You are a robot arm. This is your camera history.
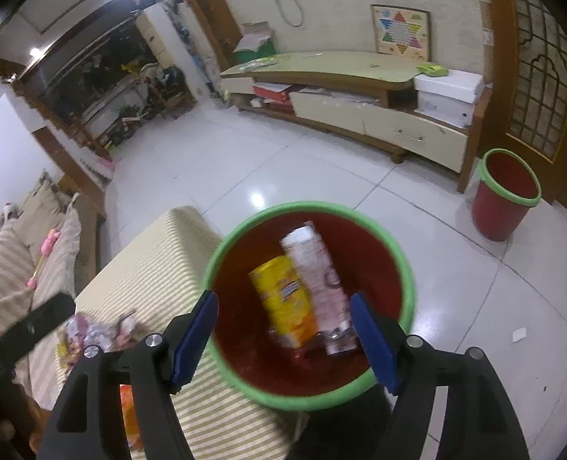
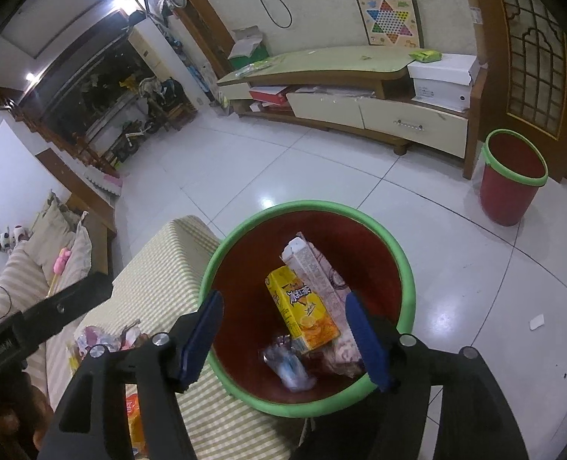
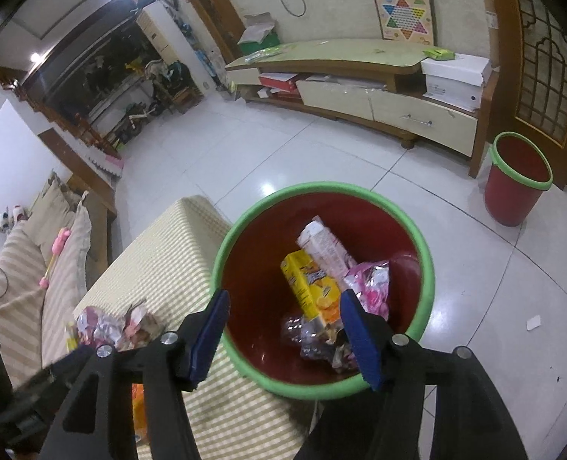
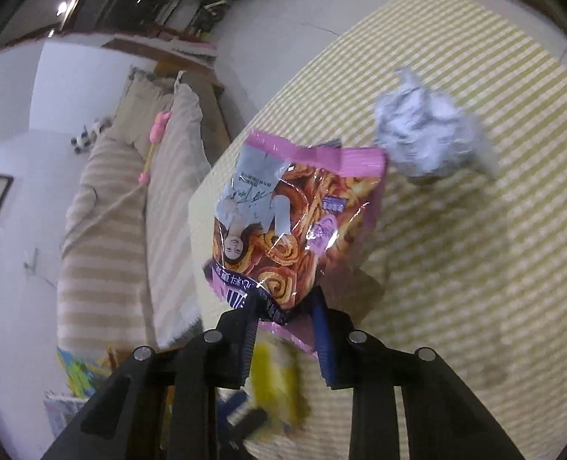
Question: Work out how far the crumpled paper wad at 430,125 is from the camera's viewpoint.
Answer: Approximately 10.9 centimeters.

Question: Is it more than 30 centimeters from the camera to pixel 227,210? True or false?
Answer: False.

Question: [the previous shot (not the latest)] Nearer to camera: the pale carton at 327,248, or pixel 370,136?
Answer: Closer: the pale carton at 327,248

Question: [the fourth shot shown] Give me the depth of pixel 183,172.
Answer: Around 69.5 centimeters.

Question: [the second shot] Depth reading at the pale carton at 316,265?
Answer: The pale carton at 316,265 sits about 30.4 centimeters away.

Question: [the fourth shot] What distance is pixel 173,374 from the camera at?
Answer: 6.1 centimeters from the camera.

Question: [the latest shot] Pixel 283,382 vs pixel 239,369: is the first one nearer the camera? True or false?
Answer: False.

